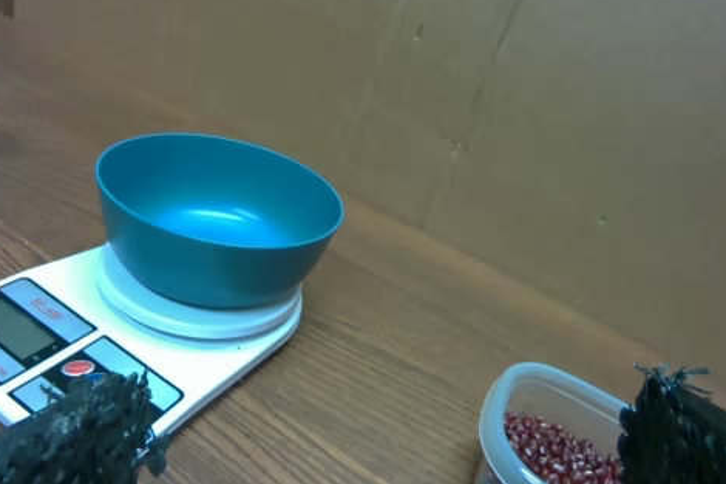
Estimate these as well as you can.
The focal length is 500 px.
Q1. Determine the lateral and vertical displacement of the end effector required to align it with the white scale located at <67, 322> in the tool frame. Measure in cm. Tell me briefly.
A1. Go 19.9 cm to the left and 11.1 cm down.

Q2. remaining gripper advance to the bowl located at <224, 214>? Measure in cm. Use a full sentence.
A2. Counting only the direction the gripper points, the bowl located at <224, 214> is ahead of the jaw tips by 31.1 cm.

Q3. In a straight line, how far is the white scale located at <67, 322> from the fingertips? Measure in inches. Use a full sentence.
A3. The Euclidean distance from the gripper fingertips to the white scale located at <67, 322> is 11.3 in.

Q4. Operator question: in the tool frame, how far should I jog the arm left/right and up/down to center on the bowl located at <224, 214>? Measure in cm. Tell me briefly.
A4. You'd move 14.5 cm to the left and 10.1 cm down.

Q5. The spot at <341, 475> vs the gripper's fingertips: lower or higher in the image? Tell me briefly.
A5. The spot at <341, 475> is lower in the image.

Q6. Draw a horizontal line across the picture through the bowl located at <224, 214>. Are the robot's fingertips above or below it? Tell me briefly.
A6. The robot's fingertips appear below the bowl located at <224, 214> in the picture.

